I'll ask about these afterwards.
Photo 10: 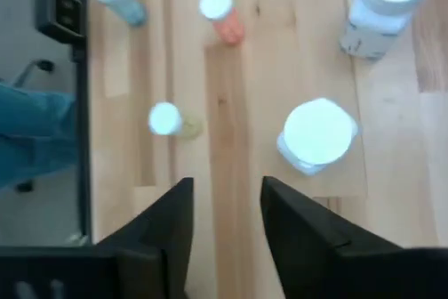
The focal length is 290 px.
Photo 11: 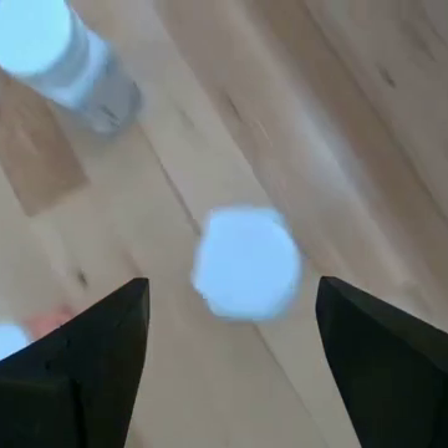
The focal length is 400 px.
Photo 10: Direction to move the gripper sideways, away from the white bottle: left.
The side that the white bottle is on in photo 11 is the left.
